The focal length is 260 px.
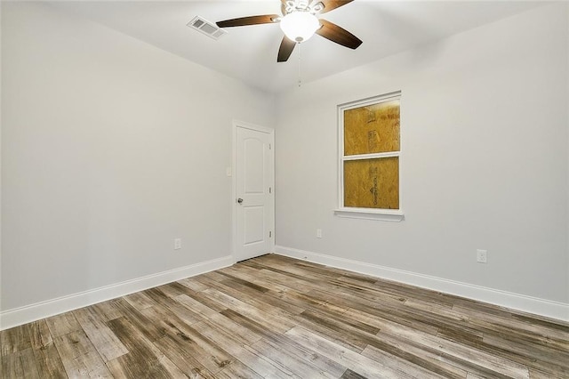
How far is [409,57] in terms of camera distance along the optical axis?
9.69ft

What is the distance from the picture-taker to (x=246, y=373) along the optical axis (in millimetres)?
1539

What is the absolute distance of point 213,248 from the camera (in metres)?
3.51

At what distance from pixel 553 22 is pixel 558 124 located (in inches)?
34.6

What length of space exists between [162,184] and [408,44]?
3.21 metres

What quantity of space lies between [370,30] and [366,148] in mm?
1339

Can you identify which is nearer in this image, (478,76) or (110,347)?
(110,347)

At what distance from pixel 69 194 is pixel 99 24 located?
1682mm

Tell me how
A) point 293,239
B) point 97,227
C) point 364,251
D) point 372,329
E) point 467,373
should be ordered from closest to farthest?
point 467,373 < point 372,329 < point 97,227 < point 364,251 < point 293,239

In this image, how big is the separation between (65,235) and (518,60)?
4434mm

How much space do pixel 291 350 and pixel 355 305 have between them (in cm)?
91

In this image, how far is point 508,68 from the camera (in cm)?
238

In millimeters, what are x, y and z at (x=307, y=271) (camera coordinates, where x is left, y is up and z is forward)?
(-299, -1086, 3381)

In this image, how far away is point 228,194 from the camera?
369 centimetres

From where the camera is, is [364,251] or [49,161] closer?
[49,161]

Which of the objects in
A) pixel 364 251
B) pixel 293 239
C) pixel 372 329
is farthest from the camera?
pixel 293 239

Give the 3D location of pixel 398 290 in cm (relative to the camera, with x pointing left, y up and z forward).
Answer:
(-124, -109, 277)

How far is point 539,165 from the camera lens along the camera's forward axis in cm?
226

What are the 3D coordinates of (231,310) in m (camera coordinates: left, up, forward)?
(0.48, -1.10, 2.33)

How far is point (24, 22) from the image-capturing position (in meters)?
2.14

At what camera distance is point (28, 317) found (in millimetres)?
2131

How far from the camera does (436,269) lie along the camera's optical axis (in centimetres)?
278

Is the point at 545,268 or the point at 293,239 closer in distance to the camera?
the point at 545,268
